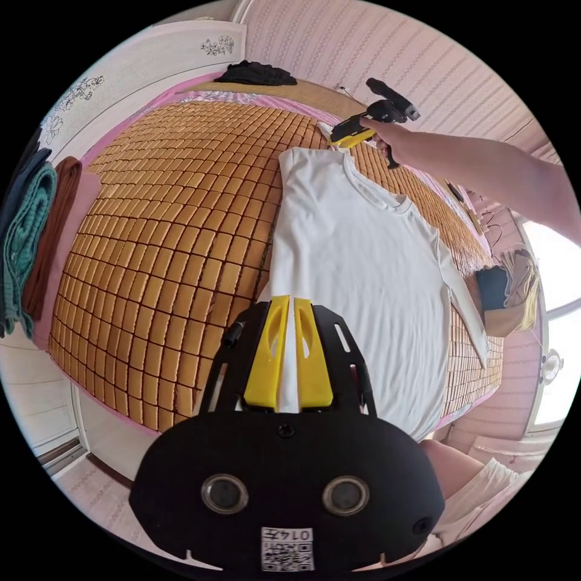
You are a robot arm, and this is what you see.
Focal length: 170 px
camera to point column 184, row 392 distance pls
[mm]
176 millimeters
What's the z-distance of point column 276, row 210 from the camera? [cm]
27.2 centimeters
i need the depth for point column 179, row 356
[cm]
18.6 centimeters
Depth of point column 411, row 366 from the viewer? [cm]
28.0 centimeters
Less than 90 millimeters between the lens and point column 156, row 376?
no
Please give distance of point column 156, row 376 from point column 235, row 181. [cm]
34.2 centimeters
